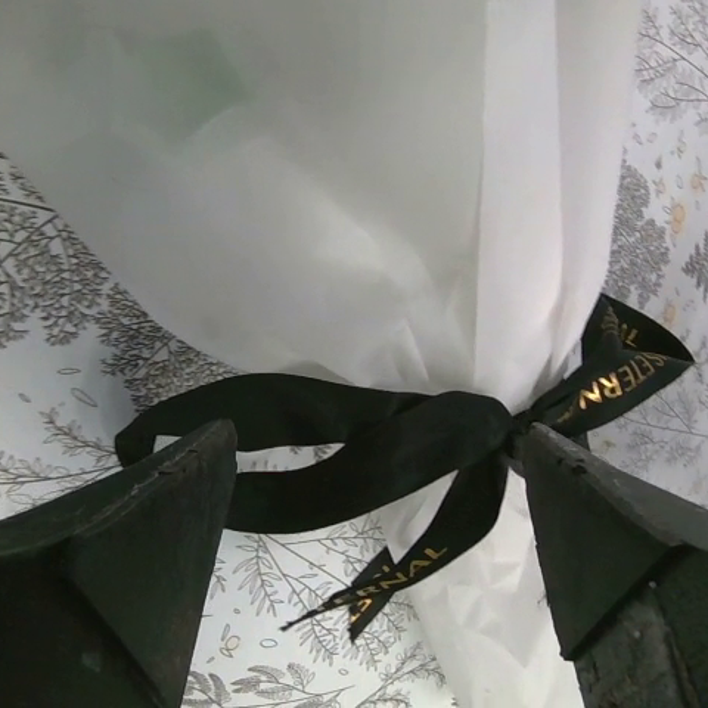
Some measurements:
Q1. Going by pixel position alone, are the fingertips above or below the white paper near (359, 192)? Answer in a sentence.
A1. In the 2D image, the fingertips are below the white paper near (359, 192).

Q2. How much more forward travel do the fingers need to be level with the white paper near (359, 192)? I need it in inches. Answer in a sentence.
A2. Depth-wise, along the approach, the white paper near (359, 192) lies in front of the fingers by 2.6 inches.

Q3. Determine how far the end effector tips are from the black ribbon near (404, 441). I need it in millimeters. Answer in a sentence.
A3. Right now, the black ribbon near (404, 441) is 41 millimeters from the gripper tips.

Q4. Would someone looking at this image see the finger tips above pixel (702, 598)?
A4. Yep.

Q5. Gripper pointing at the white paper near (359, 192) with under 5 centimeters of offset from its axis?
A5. yep

